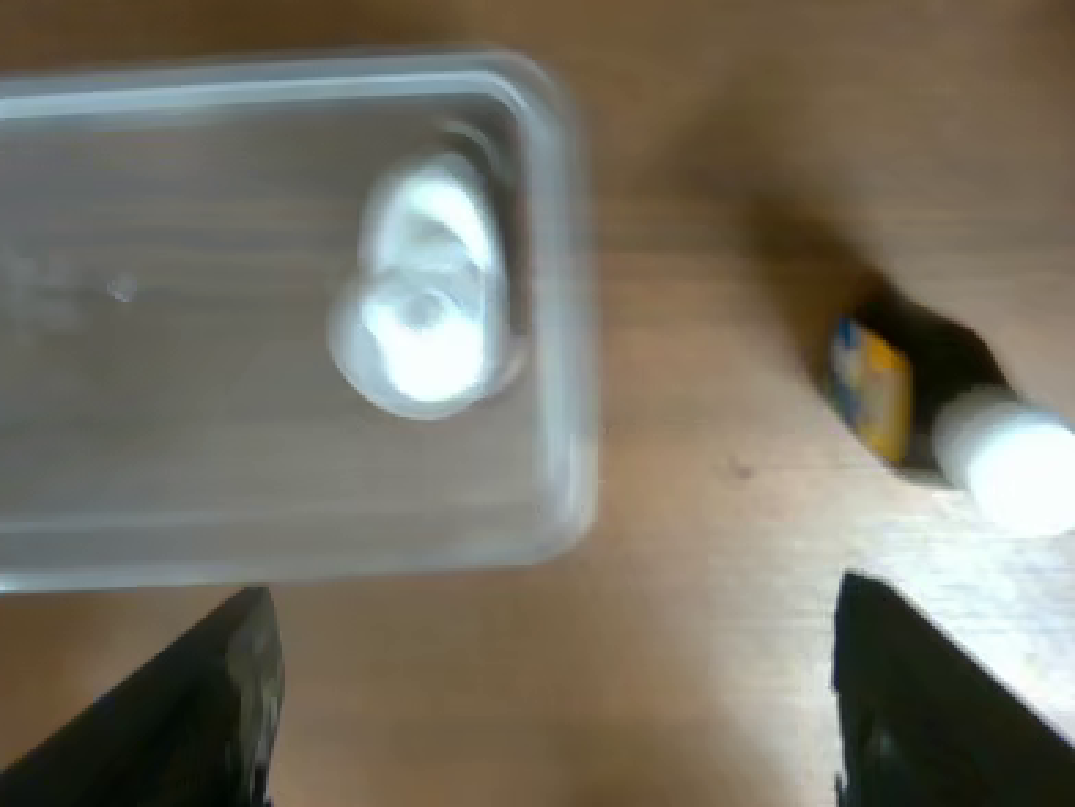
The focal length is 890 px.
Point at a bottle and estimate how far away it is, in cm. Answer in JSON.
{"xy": [925, 399], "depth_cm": 25.6}
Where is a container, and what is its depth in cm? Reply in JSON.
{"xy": [4, 393], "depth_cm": 33.5}
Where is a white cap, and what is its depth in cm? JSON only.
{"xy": [1029, 468], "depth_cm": 22.0}
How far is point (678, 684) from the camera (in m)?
0.363
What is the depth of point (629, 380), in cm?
33.3
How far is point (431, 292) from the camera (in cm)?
20.6
